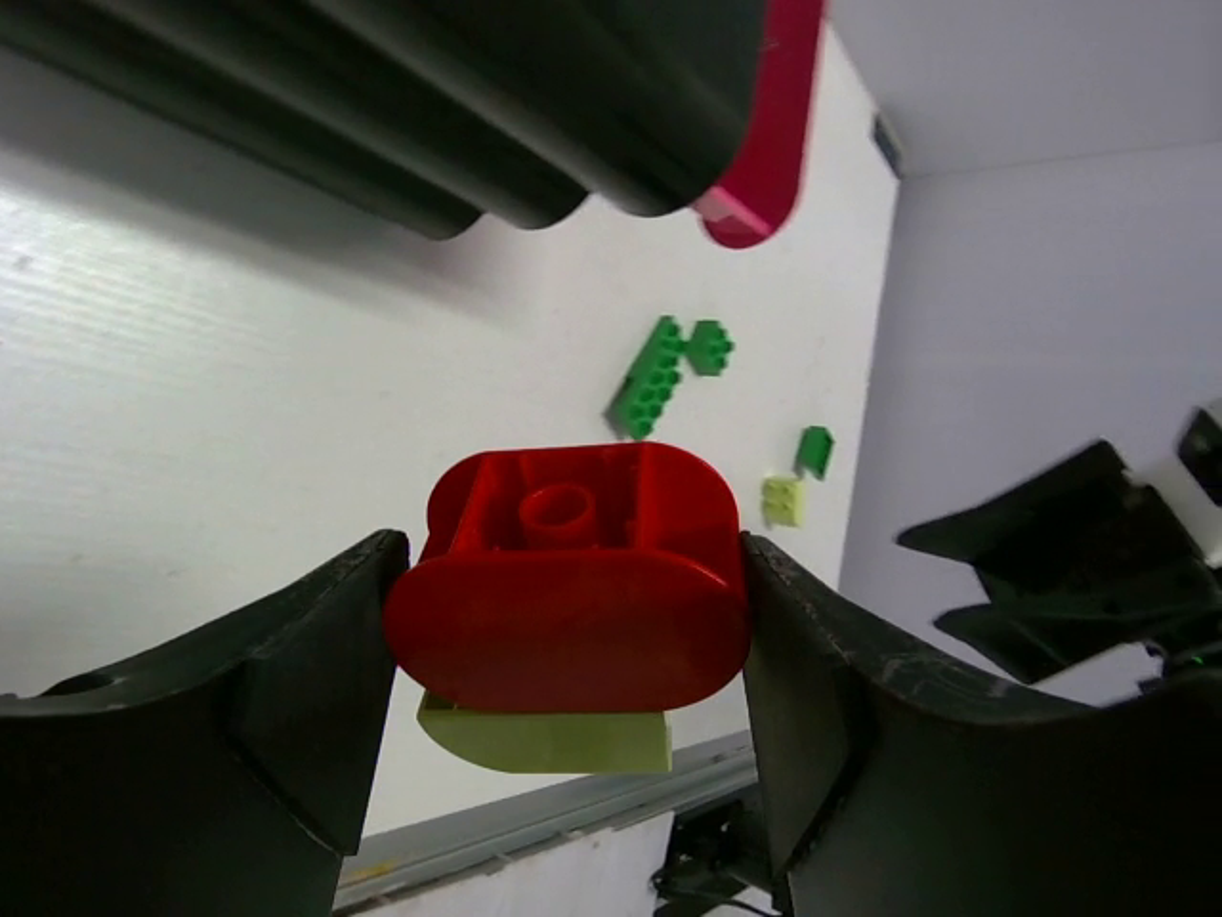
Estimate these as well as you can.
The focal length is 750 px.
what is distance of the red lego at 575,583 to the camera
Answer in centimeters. 11.7 cm.
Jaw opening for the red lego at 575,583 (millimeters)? 56 mm.
